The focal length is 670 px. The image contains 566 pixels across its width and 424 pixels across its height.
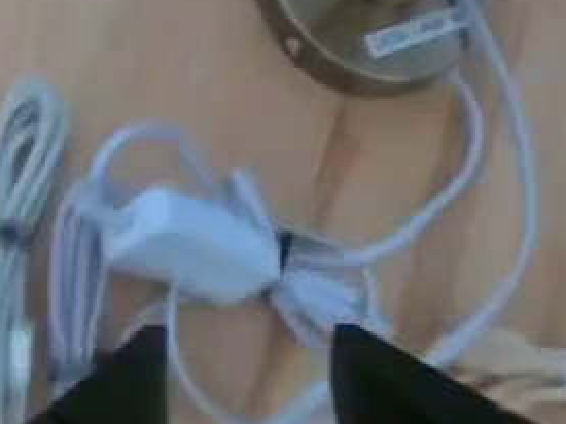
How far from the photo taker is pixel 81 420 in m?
0.069

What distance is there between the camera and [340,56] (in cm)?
25.6

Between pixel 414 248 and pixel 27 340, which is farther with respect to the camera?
pixel 414 248

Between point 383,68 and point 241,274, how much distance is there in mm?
104

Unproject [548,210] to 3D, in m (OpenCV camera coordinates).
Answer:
(0.111, 0.000, 0.303)

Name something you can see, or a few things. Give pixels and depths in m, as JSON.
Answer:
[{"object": "white USB hub", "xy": [198, 241], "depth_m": 0.190}]

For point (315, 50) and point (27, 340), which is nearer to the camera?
point (27, 340)

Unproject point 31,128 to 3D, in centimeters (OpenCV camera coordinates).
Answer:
(-8.4, -2.8, 21.4)

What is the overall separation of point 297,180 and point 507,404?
4.61 inches

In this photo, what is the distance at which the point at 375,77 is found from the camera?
26.2cm

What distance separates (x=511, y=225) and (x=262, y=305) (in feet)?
0.384

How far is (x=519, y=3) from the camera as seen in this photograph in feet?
1.028

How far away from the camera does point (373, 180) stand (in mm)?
271

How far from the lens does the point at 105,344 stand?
21.6 centimetres

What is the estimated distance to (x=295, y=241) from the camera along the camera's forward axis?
9.52 inches

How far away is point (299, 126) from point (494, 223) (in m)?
0.094

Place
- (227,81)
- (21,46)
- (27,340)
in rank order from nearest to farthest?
(27,340), (21,46), (227,81)

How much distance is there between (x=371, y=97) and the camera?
275mm
